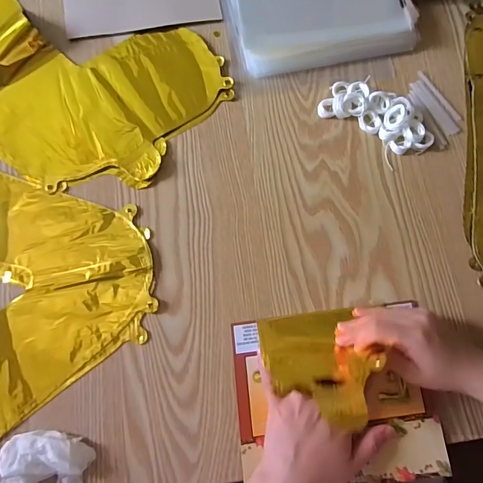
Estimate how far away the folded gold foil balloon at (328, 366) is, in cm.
37.0
